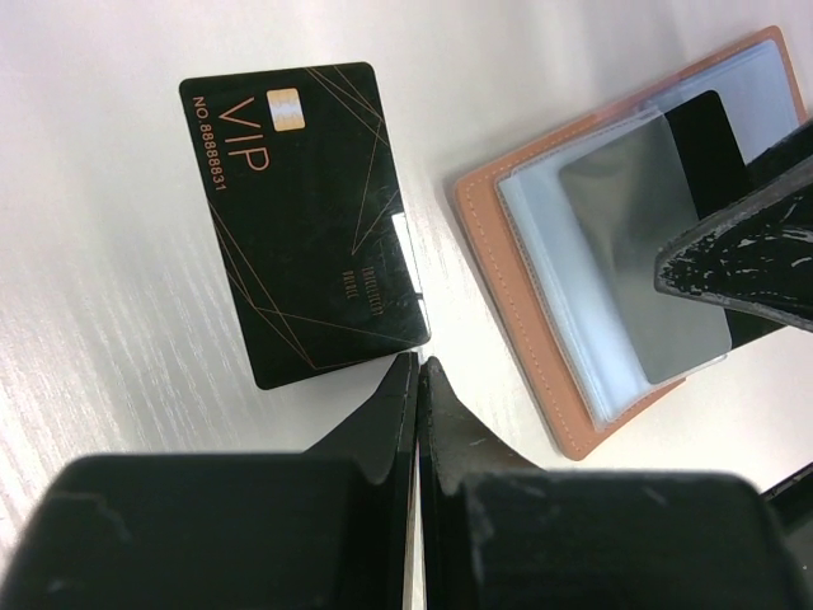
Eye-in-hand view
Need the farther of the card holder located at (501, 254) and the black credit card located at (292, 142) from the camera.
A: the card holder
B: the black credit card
A: the card holder
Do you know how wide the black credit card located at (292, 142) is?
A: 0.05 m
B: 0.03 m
A: 0.05 m
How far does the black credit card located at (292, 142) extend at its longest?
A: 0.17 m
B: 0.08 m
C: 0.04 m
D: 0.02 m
B: 0.08 m
